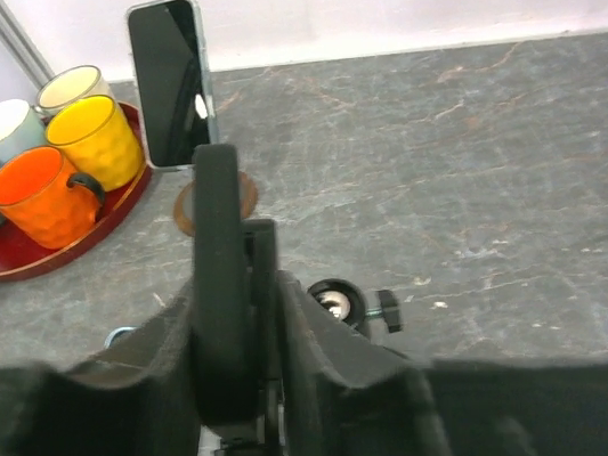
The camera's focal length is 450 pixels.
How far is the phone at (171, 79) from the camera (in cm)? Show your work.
Physical size ≈ 14.7 cm
Endpoints: (160, 1), (184, 167)
Size in the image = √((184 − 160)² + (167 − 1)²) = 168 px
Distance from the camera = focal length × physical size ÷ size in the image = 450 × 14.7 ÷ 168 = 39.4 cm
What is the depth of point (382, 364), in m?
0.074
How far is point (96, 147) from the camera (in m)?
0.488
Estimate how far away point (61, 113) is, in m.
0.524
